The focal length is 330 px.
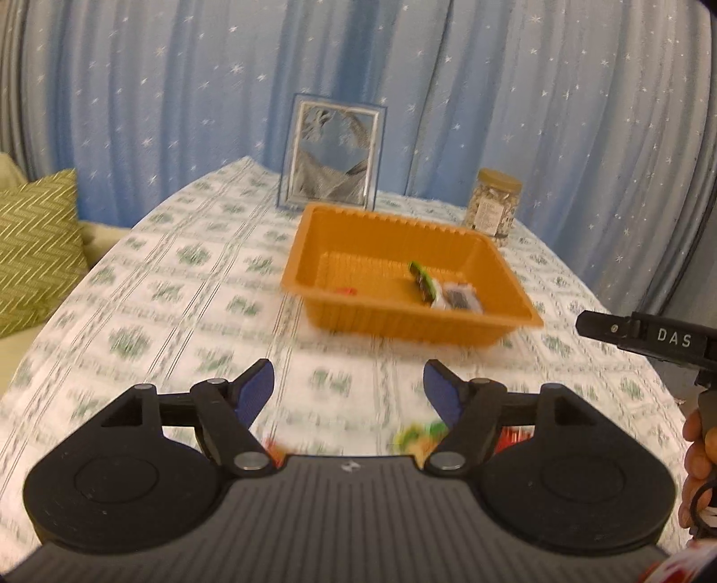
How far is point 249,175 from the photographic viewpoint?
72.5 centimetres

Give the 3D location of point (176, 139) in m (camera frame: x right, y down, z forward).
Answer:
(-0.482, -0.401, 0.780)

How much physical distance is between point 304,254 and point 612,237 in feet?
4.000

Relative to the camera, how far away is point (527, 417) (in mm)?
81

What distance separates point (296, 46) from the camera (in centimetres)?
66.8

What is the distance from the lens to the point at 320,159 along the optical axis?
566mm

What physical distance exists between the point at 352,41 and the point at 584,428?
886mm

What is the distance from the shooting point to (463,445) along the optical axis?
0.213ft

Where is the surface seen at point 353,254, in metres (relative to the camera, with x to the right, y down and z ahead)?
(0.005, -0.041, 0.479)

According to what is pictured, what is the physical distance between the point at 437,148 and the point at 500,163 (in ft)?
0.603

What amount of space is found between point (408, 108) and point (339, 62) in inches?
8.25

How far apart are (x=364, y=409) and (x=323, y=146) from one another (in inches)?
18.12

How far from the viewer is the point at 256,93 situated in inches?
28.28

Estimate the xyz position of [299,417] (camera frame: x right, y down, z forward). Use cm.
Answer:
(-4.1, 10.7, 25.1)

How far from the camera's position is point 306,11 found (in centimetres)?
61.3

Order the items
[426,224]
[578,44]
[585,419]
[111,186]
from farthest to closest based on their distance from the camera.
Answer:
[111,186]
[578,44]
[426,224]
[585,419]

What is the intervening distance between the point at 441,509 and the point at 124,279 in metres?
0.423

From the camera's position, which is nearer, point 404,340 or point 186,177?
point 404,340

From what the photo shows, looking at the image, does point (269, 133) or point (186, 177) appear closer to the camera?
point (269, 133)

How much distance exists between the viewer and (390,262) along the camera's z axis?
0.484m

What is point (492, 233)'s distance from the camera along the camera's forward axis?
61.5cm

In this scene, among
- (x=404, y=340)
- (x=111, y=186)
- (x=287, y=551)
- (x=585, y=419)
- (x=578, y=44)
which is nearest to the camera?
(x=287, y=551)

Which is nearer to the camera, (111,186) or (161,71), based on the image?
(161,71)
